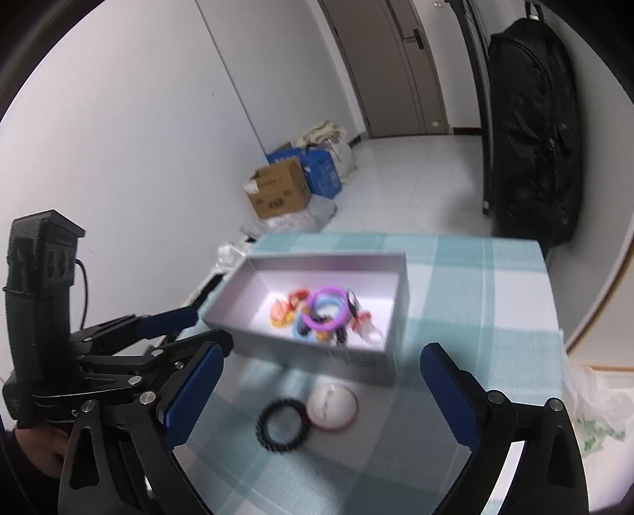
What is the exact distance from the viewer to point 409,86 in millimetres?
1757

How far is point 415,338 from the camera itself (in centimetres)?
20.1

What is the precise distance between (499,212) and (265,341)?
48.8 centimetres

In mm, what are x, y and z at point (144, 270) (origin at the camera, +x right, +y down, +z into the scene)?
(-705, 41, 826)

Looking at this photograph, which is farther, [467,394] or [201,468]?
[201,468]

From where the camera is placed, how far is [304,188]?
118.8 cm

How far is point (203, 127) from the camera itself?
0.969m

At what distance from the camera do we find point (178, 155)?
899 mm

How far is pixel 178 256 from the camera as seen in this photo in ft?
3.156

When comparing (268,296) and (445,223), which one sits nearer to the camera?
(268,296)

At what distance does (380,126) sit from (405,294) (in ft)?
8.156

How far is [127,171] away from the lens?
71.1 cm

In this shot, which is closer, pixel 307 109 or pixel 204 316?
pixel 204 316

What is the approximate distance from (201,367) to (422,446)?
15.8cm

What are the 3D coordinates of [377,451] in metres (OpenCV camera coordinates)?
(0.044, 0.141, 0.135)

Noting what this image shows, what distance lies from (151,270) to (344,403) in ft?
3.229

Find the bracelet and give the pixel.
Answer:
(281, 425)

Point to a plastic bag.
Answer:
(596, 408)

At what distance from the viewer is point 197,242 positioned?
1039 millimetres
